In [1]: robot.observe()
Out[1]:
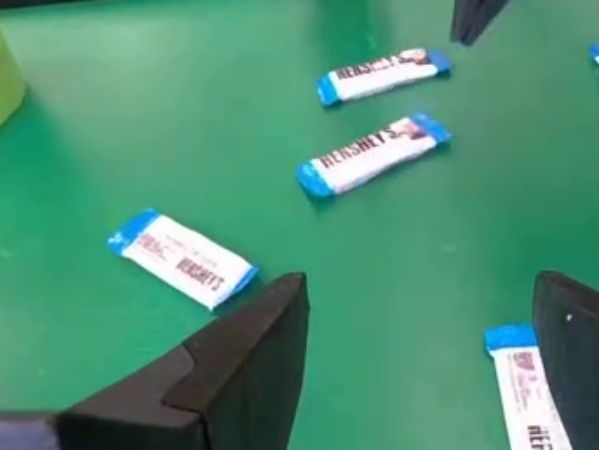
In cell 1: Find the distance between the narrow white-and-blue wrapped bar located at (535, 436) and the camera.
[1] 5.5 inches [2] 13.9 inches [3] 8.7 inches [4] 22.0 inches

[3] 8.7 inches

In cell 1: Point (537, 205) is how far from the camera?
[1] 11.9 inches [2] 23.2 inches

[1] 11.9 inches

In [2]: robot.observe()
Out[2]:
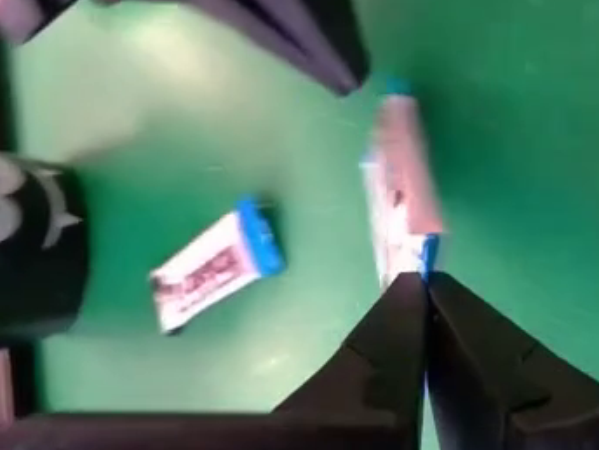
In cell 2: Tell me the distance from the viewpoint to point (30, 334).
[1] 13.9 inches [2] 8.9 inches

[1] 13.9 inches

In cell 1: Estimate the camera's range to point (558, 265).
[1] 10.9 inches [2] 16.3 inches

[1] 10.9 inches

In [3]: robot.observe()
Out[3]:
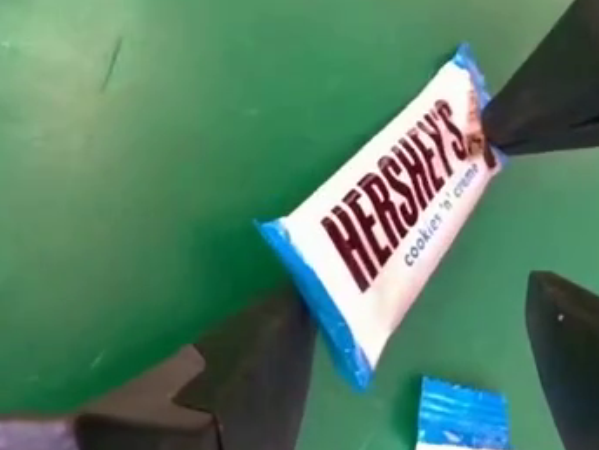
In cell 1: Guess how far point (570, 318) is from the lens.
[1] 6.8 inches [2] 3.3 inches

[2] 3.3 inches

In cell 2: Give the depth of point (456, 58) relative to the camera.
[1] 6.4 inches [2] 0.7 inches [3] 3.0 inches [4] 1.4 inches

[1] 6.4 inches

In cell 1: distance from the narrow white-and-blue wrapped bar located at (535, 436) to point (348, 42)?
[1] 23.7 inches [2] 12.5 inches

[2] 12.5 inches

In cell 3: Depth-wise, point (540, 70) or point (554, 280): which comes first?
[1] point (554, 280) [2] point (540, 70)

[1] point (554, 280)

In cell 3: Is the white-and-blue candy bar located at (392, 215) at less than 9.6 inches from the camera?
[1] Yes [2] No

[1] Yes

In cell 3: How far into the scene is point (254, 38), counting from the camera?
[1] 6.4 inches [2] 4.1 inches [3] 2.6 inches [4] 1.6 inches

[2] 4.1 inches

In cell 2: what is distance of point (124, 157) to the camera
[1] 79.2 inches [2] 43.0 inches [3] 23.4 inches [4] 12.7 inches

[4] 12.7 inches

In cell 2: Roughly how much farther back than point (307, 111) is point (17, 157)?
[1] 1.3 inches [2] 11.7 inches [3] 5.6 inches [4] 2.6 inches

[3] 5.6 inches

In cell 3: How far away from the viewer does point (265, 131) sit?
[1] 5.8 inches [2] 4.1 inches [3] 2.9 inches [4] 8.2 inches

[2] 4.1 inches

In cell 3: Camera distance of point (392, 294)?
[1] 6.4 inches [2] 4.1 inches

[2] 4.1 inches

